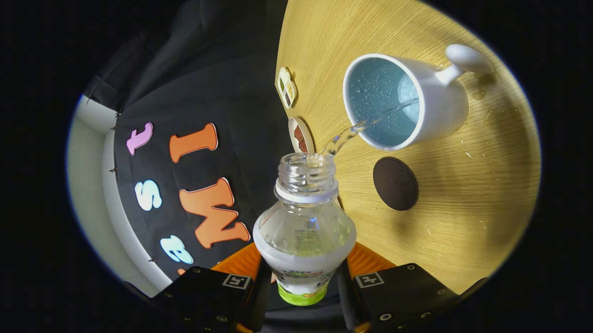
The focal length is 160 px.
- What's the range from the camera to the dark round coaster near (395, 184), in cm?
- 20.9 centimeters
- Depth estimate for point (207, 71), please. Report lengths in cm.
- 71.0 centimeters
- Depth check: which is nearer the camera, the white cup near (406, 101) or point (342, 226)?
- Point (342, 226)
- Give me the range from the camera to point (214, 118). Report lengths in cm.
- 69.3 centimeters
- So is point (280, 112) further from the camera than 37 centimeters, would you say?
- Yes
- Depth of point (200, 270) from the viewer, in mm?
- 68 millimeters
